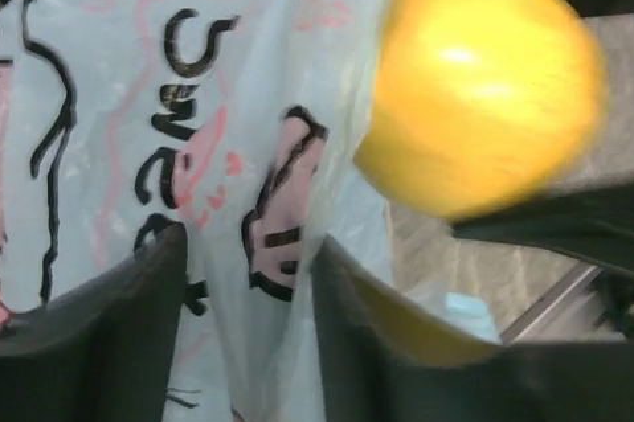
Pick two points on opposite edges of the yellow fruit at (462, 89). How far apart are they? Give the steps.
Real span ≈ 5.8 cm
Endpoints: (379, 70), (601, 121)
Apparent span = √((601 − 379)² + (121 − 70)²) = 228 px
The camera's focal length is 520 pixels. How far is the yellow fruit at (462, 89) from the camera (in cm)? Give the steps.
Distance = focal length × real span ÷ apparent span = 520 × 5.8 ÷ 228 = 13.2 cm
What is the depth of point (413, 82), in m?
0.130
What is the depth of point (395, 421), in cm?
5.6
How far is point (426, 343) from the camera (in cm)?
7.2
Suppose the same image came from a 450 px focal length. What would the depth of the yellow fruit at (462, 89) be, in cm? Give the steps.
Distance = focal length × real span ÷ apparent span = 450 × 5.8 ÷ 228 = 11.4 cm
